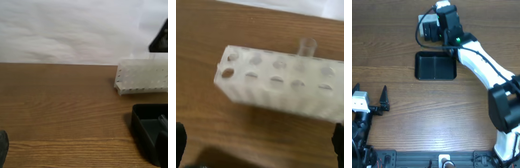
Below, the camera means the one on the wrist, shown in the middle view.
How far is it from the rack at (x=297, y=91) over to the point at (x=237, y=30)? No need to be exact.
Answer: Looks like 9 inches.
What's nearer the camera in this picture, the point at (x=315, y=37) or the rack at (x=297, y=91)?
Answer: It looks like the rack at (x=297, y=91) is nearer.
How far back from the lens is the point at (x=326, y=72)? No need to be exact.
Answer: The camera is 7 inches from the point at (x=326, y=72).
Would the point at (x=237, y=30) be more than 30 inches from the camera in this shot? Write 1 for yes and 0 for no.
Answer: 0
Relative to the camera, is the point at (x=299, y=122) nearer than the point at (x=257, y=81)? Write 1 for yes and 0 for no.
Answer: 0
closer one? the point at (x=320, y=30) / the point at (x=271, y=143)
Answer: The point at (x=271, y=143) is closer.
